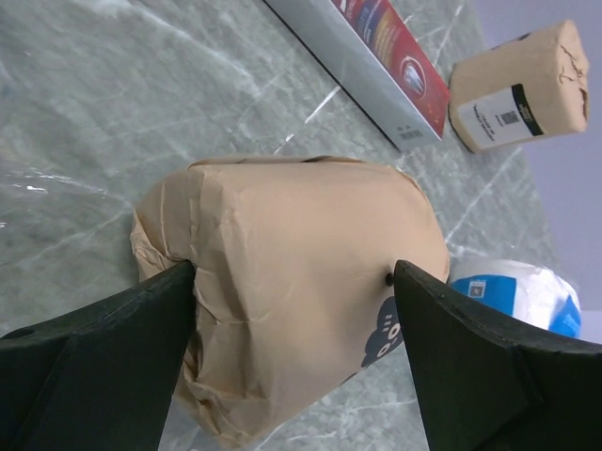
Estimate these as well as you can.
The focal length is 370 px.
Operator: Will a move to the left bring the gripper farther from the box at pixel (360, 39)?
Robot: Yes.
Operator: Which way must the kraft-brown paper towel roll at pixel (521, 91) move to reach the box at pixel (360, 39), left or right?
Robot: left
